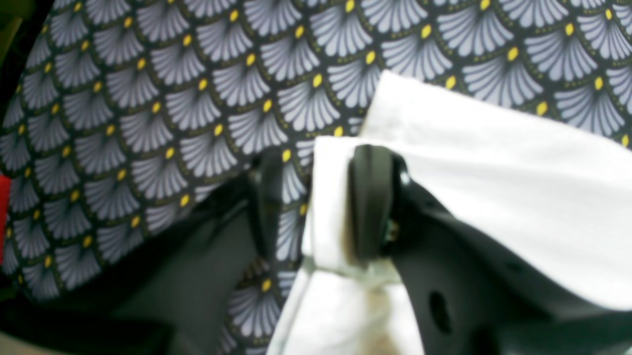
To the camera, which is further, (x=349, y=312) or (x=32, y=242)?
(x=32, y=242)

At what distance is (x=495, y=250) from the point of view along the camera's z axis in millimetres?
61

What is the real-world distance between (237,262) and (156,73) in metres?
0.119

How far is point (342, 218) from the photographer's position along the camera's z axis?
4.26 inches

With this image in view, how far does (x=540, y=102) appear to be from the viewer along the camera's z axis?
115 millimetres

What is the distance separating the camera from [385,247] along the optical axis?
0.093 metres

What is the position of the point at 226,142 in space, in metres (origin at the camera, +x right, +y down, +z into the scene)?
(-0.047, -0.019, 0.134)

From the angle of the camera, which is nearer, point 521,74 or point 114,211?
point 521,74

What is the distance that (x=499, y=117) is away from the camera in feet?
0.375

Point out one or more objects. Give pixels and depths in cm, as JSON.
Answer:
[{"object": "folded T-shirt", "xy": [493, 187], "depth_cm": 10.8}]

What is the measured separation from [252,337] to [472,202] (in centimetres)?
11.4

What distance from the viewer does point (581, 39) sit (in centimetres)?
11.5

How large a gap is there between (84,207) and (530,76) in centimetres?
22.9

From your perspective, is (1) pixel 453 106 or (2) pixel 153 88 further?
(2) pixel 153 88

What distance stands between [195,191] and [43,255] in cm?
9.7

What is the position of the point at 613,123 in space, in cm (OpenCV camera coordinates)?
(12.4, -2.4, 11.1)

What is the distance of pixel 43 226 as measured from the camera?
0.146 meters

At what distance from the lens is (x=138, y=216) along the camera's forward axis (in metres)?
0.137
